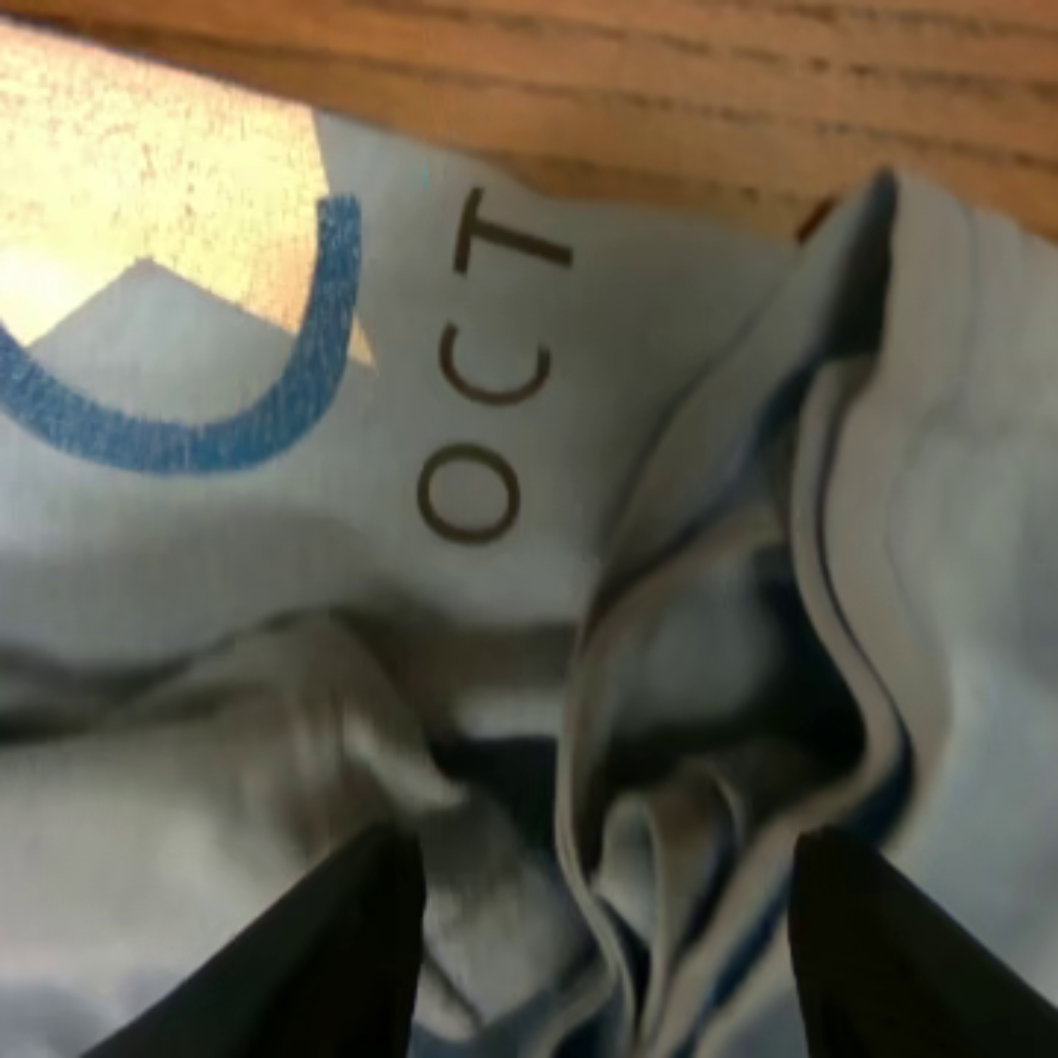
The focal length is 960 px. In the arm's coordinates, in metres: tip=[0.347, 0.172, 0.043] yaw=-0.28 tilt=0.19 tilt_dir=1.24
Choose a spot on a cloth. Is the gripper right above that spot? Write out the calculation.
Cloth: at (830, 530)
Going straight down, the gripper lands at: (600, 728)
Error right in the picture ~ 0.029 m
Error up in the picture ~ 0.027 m
Picture right, in the arm's axes = (cos(yaw), sin(yaw)) = (cos(-0.28), sin(-0.28)) = (0.961, -0.276)
Picture up, in the arm's axes = (-sin(yaw), cos(yaw)) = (0.276, 0.961)
Move = error right * picture right + error up * picture up = 0.029 * (0.961, -0.276) + 0.027 * (0.276, 0.961) = (0.035, 0.018) m
Goal = tip + move = (0.347, 0.172) + (0.035, 0.018) = (0.382, 0.190) m
Length of the move = sqrt(0.035**2 + 0.018**2) = 0.039 m
Lined up (within 0.02 m)? 0.039 >= 0.02, so no
